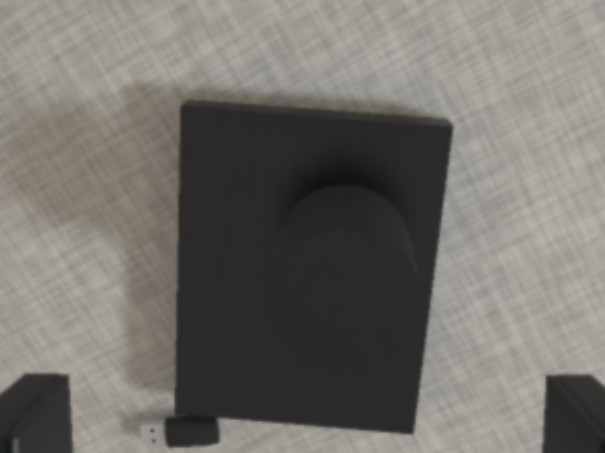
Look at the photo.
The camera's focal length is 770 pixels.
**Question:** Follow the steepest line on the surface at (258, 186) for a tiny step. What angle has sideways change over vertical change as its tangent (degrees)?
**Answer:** 90 deg

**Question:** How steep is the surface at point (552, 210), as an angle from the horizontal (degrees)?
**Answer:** 0 deg

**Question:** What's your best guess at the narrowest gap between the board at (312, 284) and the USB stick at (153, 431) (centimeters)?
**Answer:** 0.7 centimetres

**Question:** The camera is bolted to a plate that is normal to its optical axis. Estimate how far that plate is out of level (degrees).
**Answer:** 18 deg

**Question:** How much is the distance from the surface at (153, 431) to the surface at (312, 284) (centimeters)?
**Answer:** 14.7 centimetres

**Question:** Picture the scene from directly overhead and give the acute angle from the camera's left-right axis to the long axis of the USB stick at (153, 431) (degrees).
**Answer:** 5 deg

